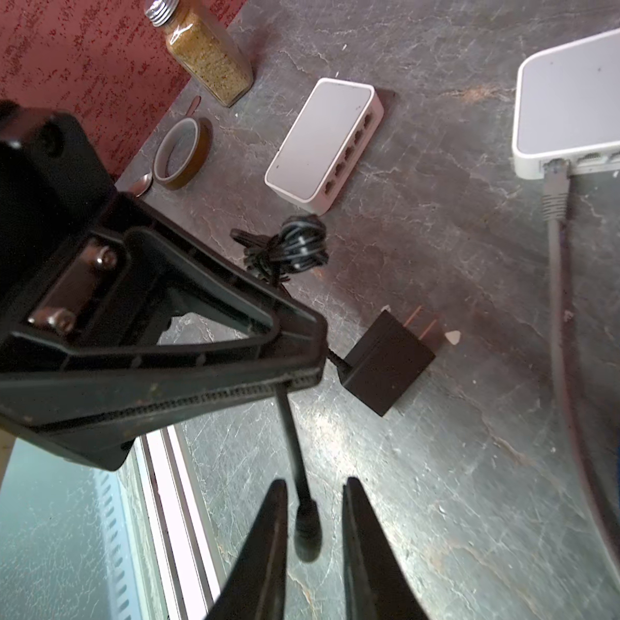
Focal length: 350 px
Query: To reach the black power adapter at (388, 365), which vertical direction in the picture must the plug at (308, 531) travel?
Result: Up
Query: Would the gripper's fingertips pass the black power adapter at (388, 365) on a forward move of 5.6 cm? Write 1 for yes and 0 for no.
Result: 0
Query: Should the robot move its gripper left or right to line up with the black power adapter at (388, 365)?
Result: Right
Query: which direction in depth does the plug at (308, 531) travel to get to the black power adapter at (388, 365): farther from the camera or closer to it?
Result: Farther
